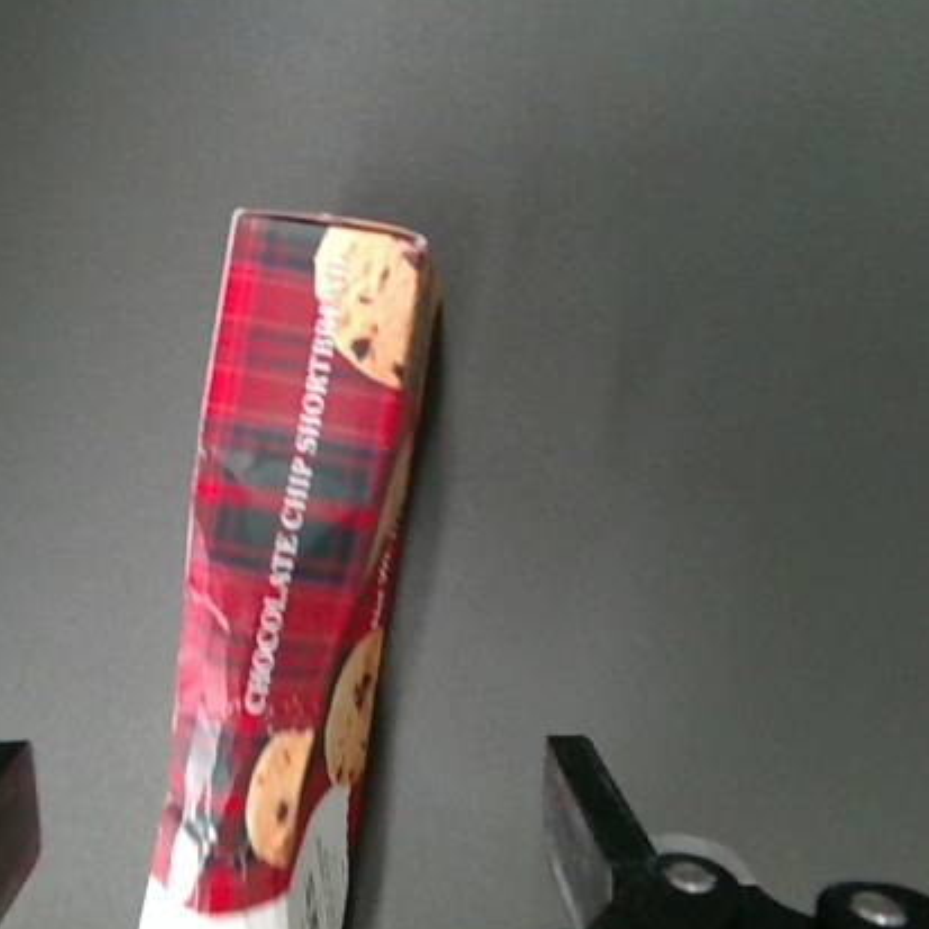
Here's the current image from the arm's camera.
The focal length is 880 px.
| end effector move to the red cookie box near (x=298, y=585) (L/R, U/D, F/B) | 0.2 centimeters right, 2.4 centimeters up, 1.9 centimeters forward. |
